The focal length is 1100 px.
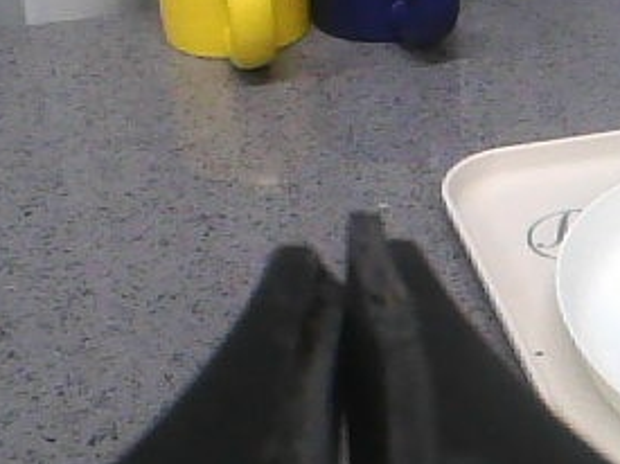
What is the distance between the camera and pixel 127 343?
41.6cm

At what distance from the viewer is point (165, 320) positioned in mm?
424

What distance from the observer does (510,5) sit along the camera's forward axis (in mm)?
652

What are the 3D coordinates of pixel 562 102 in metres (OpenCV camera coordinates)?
(0.126, -0.064, 0.543)

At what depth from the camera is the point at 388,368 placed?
91 mm

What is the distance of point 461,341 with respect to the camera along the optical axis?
9.2 centimetres

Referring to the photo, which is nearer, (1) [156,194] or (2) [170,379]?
(2) [170,379]

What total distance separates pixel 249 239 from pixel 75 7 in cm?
28.6

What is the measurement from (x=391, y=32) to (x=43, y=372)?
0.976ft

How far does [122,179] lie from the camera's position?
20.28 inches

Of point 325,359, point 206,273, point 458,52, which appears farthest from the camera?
point 458,52

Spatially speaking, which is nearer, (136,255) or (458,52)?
(136,255)

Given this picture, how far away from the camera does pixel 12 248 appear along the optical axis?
1.556 ft

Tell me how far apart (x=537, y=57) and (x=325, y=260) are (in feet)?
0.695

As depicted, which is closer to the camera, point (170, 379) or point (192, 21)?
point (170, 379)

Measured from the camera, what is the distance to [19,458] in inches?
14.65

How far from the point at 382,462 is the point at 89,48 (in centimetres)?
58.3

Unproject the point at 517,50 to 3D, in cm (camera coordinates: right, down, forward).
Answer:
(11.4, -9.9, 59.7)

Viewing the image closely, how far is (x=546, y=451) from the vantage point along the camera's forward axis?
2.98 inches

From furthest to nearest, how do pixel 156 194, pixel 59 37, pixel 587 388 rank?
pixel 59 37
pixel 156 194
pixel 587 388

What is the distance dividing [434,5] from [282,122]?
0.101 meters

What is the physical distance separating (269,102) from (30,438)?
0.791 feet

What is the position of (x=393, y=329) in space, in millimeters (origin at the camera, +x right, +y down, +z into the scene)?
(7, 8, 95)
